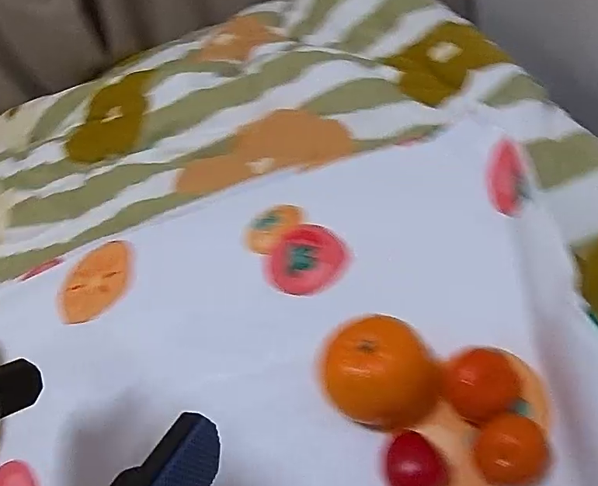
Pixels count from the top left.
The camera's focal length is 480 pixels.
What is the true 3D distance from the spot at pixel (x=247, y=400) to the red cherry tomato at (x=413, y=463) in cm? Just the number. 11.3
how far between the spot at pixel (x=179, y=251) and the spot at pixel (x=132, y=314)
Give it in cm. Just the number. 6.4
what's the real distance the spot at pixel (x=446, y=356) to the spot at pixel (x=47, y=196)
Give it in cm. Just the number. 87.5
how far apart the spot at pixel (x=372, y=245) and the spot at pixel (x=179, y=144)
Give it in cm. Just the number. 59.1
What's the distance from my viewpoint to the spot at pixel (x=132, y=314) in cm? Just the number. 35.0
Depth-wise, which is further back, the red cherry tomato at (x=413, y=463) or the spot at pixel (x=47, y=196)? spot at pixel (x=47, y=196)
